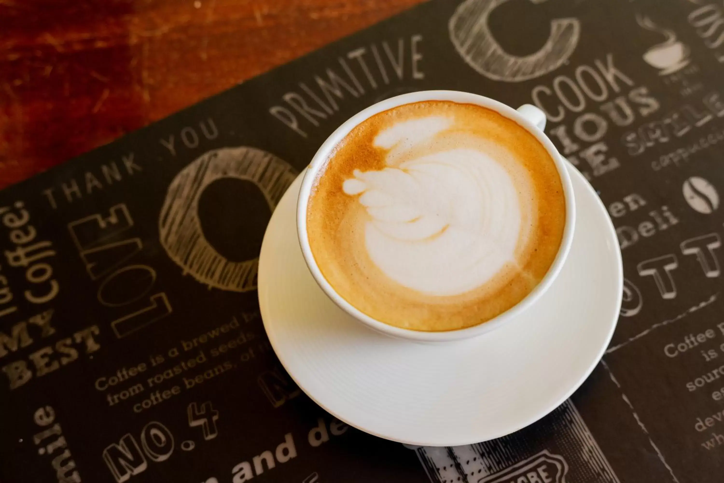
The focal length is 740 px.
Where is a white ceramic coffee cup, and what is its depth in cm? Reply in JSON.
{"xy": [518, 117], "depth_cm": 29.1}
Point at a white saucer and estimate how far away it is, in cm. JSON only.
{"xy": [444, 368], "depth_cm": 29.3}
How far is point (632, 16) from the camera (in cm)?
37.9
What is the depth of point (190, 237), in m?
0.35
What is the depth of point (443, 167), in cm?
29.2
